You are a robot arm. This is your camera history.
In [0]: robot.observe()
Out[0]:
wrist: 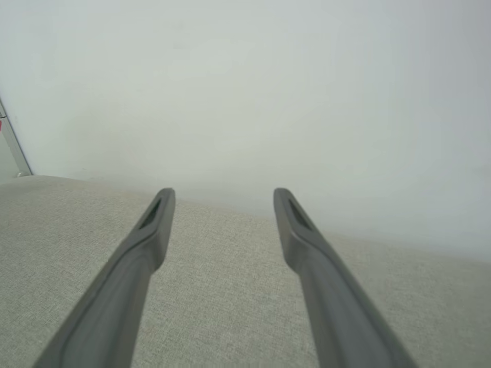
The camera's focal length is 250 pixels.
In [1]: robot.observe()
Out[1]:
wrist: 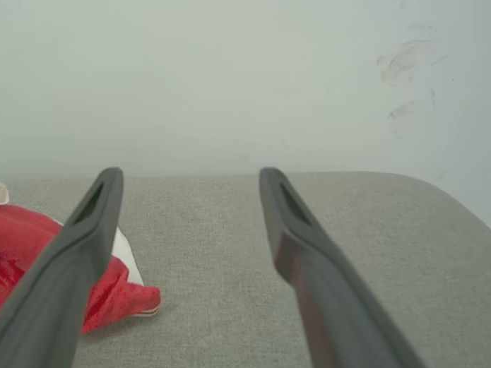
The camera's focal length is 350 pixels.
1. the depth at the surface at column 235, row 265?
Roughly 33.1cm.
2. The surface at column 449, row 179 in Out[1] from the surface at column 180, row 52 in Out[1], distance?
Roughly 58.8cm.
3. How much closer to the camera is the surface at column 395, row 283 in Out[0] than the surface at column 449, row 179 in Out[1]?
46.3cm.
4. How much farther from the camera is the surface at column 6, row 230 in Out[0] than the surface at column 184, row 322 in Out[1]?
6.3cm.
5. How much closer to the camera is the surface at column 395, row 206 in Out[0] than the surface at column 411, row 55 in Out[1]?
11.3cm.
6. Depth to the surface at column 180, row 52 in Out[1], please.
Roughly 54.1cm.
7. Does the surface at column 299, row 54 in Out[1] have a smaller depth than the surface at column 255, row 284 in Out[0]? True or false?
False.
